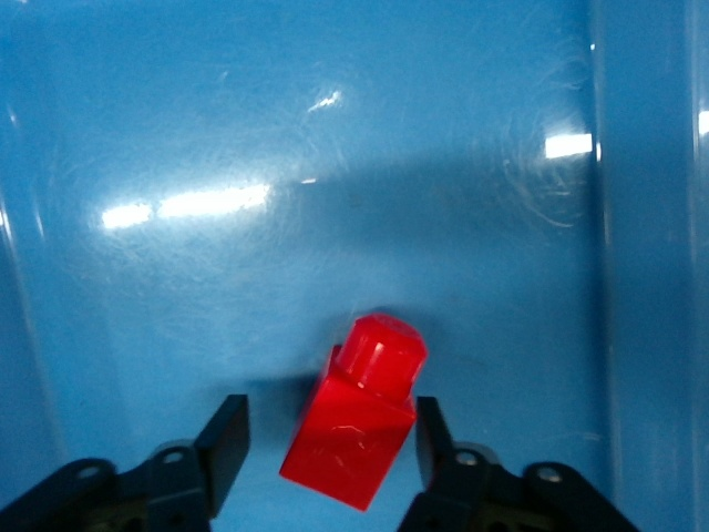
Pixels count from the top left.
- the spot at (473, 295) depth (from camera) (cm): 15.6
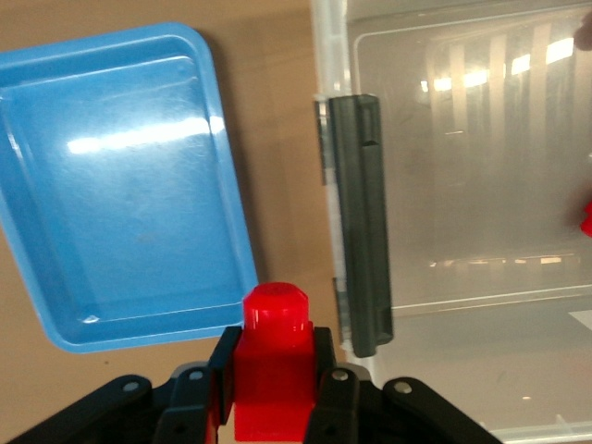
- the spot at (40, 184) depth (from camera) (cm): 39.9
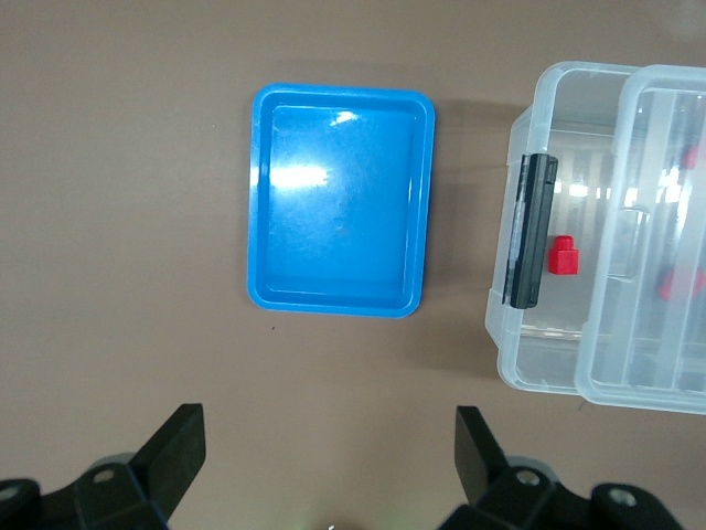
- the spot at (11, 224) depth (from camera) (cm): 66.9
